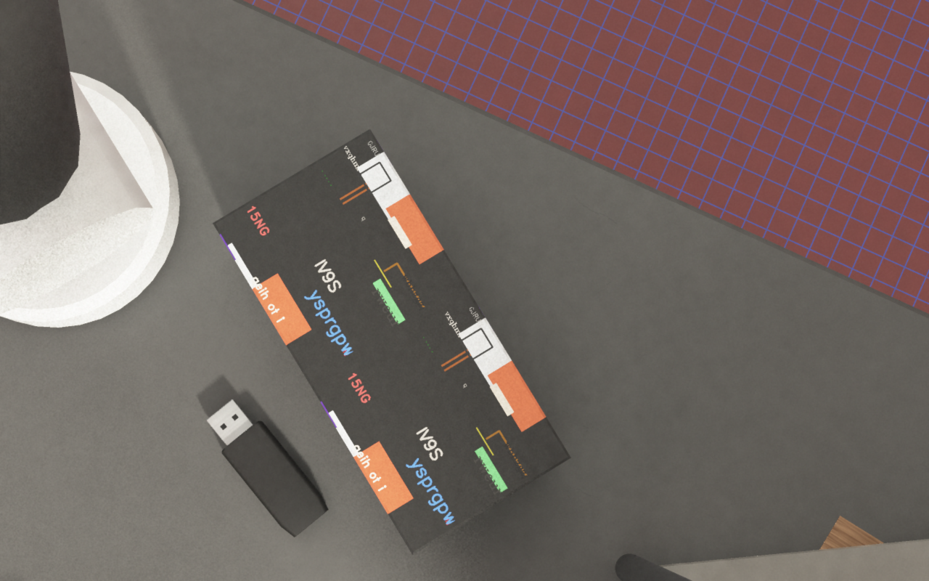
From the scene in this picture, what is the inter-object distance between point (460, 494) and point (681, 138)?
0.962 meters

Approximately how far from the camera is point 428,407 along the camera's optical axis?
62.0cm

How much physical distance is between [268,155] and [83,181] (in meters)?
0.132

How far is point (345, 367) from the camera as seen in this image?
24.45 inches

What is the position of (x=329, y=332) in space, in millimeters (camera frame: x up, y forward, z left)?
(-13, 622, 43)

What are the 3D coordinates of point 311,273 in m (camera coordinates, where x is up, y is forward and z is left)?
(0.005, 0.623, 0.049)

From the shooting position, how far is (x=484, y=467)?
619mm

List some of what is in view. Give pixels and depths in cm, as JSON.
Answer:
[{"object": "plug", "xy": [268, 469], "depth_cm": 68.8}]

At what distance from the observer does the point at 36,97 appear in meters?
0.472

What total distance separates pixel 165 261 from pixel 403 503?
0.146 metres

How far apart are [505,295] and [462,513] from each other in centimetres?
11.1

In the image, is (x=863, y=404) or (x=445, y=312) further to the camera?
(x=863, y=404)

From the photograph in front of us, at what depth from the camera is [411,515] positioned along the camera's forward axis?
617 mm

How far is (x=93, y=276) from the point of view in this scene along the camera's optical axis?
667 mm

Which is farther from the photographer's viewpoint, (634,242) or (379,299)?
(634,242)

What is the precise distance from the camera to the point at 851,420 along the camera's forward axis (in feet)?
2.302

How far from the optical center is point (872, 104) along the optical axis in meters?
1.551

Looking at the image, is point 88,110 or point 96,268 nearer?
point 88,110
